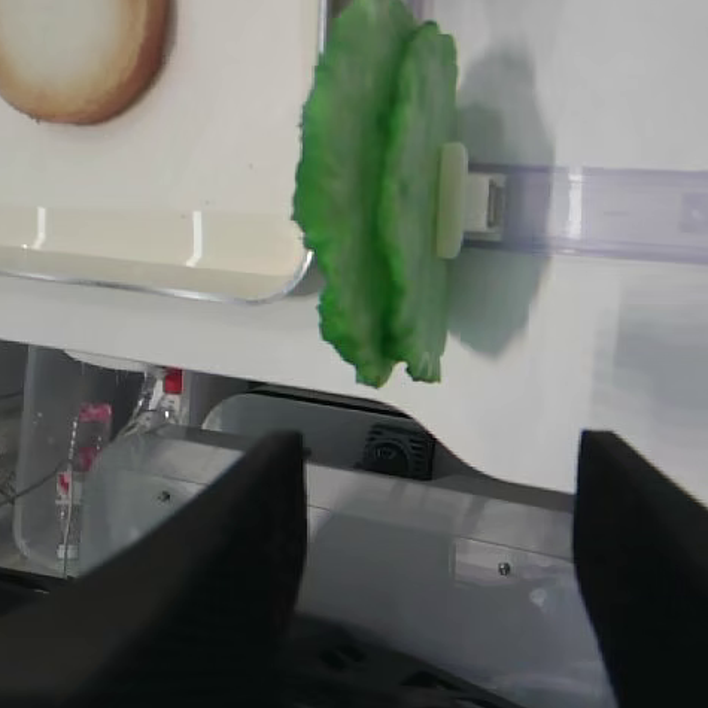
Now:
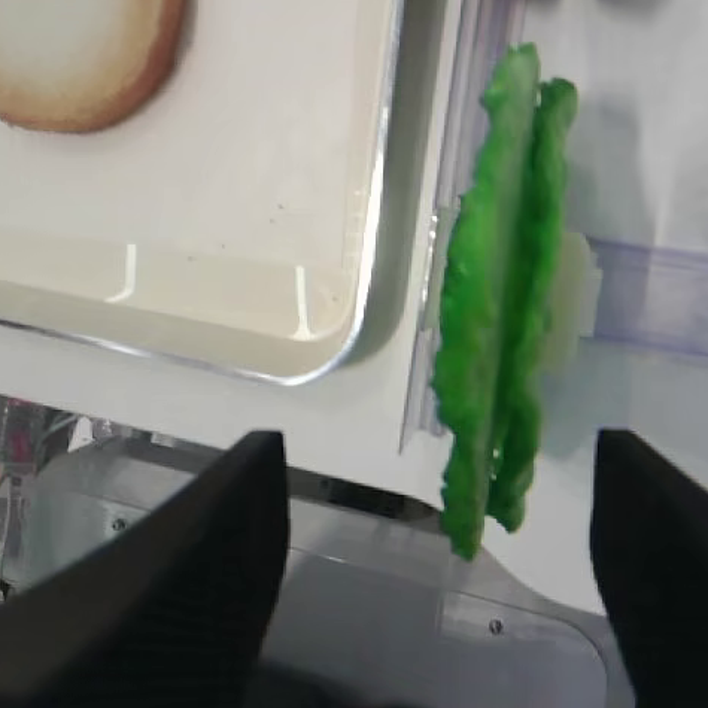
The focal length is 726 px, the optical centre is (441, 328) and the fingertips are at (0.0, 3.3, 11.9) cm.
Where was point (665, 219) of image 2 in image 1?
[561, 143]
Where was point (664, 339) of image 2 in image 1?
[563, 242]
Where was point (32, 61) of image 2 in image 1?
[51, 67]
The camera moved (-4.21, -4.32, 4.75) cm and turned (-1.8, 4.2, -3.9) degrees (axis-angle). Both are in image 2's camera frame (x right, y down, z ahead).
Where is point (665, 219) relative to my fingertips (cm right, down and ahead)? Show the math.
In image 1: (561, 143)
Lens distortion: small
Corrected for the turn = (561, 143) rotated by (1.8, -4.2, 3.9) degrees = (521, 127)
Shift in x = 521 − 665 = -144 px
Pixels from centre = 521 − 441 = 80 px
Depth = (focal length × move right − pixels from centre × move ahead) / shift = (726 × (-4.21) − 80 × 4.75) / (-144) = (-3056.46 − 380) / (-144) = -3436.46 / (-144) = 23.9 cm
Right of the camera = (x − centre x) × depth / focal length = (665 − 441) × 23.9 / 726 = 7.4 cm
Down from the camera = (y − centre y) × depth / focal length = (219 − 328) × 23.9 / 726 = -3.6 cm
Offset = (right, down, depth) − fingertips = (7.4, -3.6, 23.9) − (0.0, 3.3, 11.9) = (7.4, -6.9, 12.0) cm
Is that point where the fingertips would close? no
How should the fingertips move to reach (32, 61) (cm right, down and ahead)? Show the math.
In image 1: (51, 67)
Lens distortion: small
Corrected for the turn = (51, 67) rotated by (1.8, -4.2, 3.9) degrees = (-5, 0)
Shift in y = 0 − 61 = -61 px
Pixels from centre = 0 − 328 = -328 px
Depth = (focal length × move down − pixels from centre × move ahead) / shift = (726 × (-4.32) − (-328) × 4.75) / (-61) = (-3136.32 − (-1558)) / (-61) = -1578.32 / (-61) = 25.9 cm
Right of the camera ≈ -14.4 cm
Down from the camera ≈ -9.4 cm
Offset = (right, down, depth) − fingertips = (-14.4, -9.4, 25.9) − (0.0, 3.3, 11.9) = (-14.4, -12.7, 14.0) cm
Is that point where the fingertips would close? no
